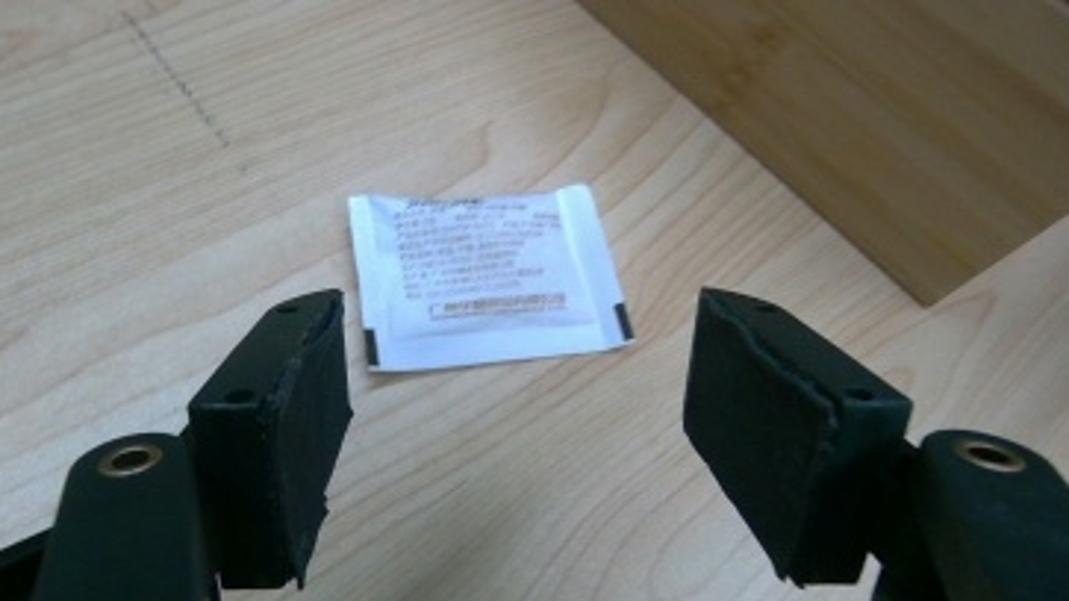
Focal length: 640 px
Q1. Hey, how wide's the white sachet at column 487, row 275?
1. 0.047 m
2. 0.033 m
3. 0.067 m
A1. 3

